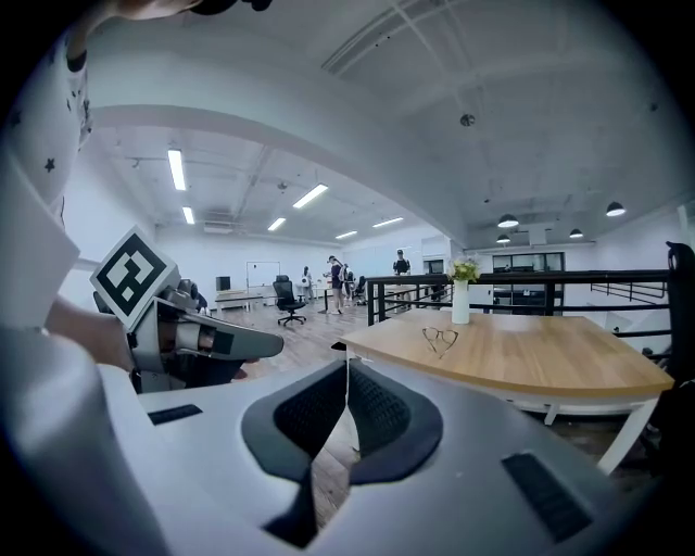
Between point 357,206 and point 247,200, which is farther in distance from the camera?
point 357,206

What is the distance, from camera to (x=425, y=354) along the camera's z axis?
0.502m

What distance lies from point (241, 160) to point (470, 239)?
24.279 feet

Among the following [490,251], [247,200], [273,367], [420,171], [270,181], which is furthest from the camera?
[490,251]

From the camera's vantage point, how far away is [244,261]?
5.102 meters

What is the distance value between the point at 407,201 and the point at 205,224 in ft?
19.558

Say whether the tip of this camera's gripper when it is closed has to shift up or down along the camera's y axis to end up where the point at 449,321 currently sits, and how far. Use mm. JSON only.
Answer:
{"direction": "down", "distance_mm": 192}

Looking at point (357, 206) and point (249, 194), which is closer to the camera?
point (249, 194)

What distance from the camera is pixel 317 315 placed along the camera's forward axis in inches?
167.25

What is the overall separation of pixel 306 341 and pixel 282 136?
8.703 feet

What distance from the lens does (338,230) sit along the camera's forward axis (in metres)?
6.015

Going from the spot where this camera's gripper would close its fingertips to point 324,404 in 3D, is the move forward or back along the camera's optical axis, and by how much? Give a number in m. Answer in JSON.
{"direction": "back", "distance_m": 0.027}

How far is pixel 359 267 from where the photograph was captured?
559.5 cm

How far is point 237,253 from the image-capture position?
498.3 centimetres

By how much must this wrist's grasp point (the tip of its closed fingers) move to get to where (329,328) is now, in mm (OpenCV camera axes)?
(-378, 946, 3077)

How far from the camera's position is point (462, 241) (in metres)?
4.902

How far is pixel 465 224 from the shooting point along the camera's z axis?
192.86 inches

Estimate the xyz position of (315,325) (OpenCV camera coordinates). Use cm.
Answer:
(-71.4, 100.1, 339.7)

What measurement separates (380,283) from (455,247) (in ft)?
16.389

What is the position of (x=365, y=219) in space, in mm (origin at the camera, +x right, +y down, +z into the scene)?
(609, -2157, 5801)

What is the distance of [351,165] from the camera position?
5.012 feet

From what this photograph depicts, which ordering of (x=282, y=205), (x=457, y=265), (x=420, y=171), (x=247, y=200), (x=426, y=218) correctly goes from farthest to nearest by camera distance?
(x=282, y=205), (x=247, y=200), (x=426, y=218), (x=420, y=171), (x=457, y=265)

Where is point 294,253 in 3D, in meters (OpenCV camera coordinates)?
(-2.006, -0.930, 5.882)

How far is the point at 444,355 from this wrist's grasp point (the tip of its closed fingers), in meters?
0.531

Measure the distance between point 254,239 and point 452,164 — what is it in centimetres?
623.2

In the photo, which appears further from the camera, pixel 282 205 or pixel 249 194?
pixel 282 205

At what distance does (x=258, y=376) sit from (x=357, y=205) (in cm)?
495.9
